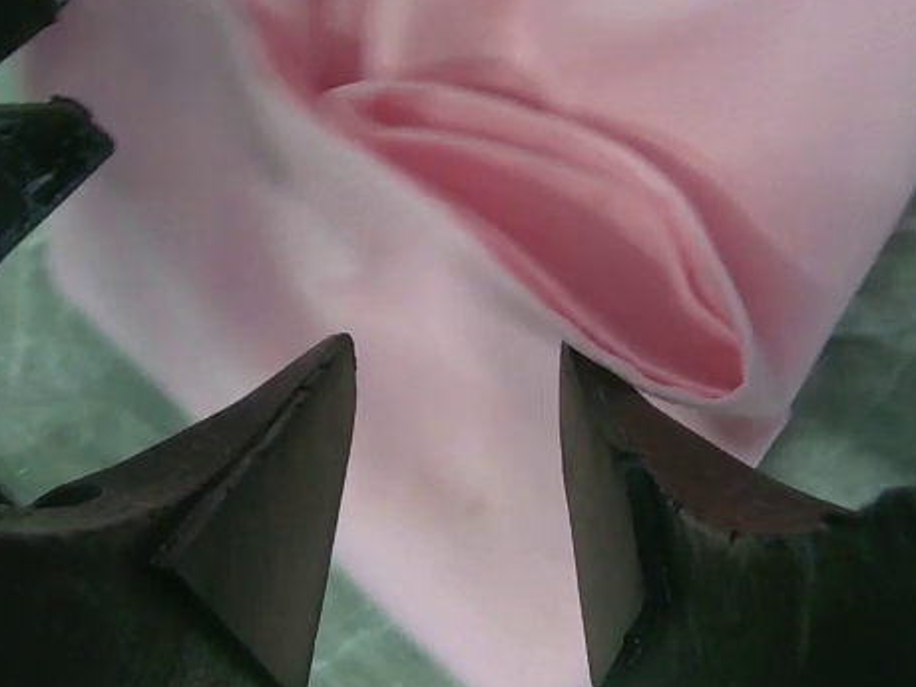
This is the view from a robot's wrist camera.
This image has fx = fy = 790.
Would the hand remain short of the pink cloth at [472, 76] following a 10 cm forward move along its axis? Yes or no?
no

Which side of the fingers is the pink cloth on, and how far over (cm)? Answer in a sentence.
Lining my fingers up with the pink cloth takes a sideways move of 0.3 cm to the right.

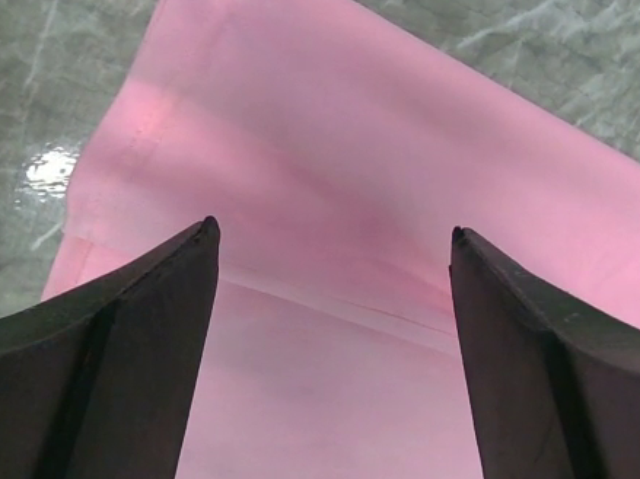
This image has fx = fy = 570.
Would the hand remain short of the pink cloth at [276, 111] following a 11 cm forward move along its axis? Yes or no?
no

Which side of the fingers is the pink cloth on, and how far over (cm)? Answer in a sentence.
Lining my fingers up with the pink cloth takes a sideways move of 2.6 cm to the left.

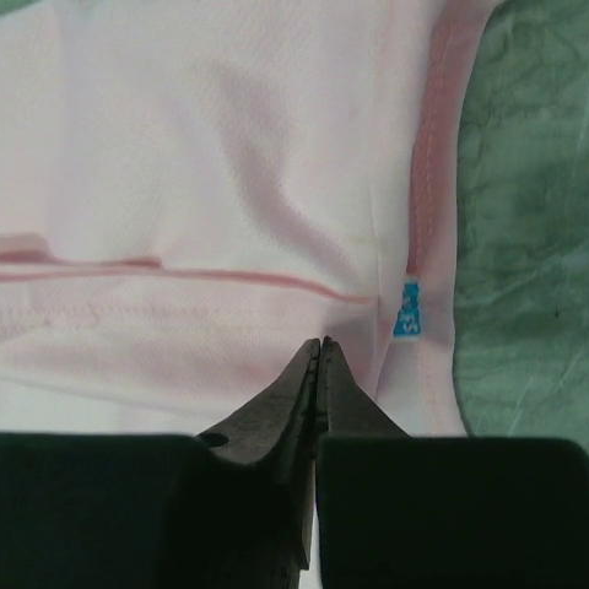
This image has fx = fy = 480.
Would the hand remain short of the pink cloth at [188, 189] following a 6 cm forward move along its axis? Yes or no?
no

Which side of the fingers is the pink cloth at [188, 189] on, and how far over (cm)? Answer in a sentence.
Lining my fingers up with the pink cloth at [188, 189] takes a sideways move of 3.6 cm to the left.

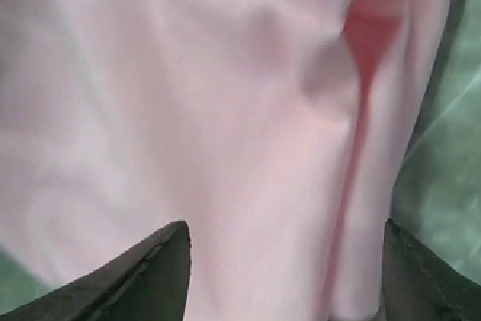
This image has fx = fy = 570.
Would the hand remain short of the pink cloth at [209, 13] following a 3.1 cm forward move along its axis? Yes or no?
yes

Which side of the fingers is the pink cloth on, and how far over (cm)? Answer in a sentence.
Lining my fingers up with the pink cloth takes a sideways move of 2.6 cm to the left.

